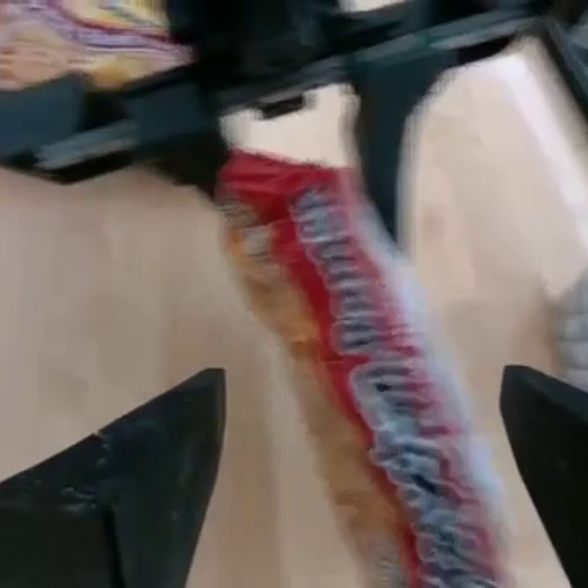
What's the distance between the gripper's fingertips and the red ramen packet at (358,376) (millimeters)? 6
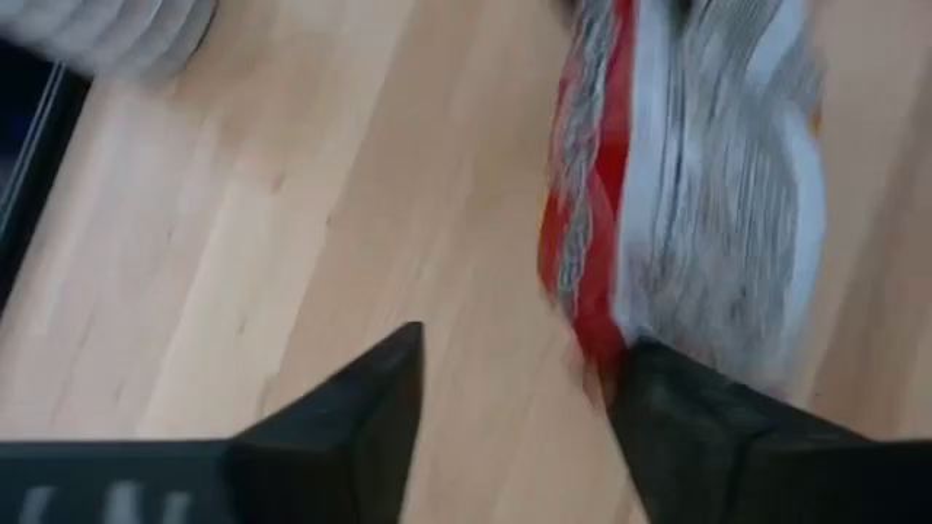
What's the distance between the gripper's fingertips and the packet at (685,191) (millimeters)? 55
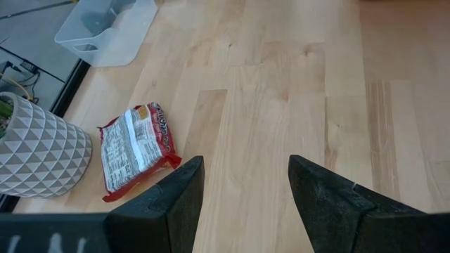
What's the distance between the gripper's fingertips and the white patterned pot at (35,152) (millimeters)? 324
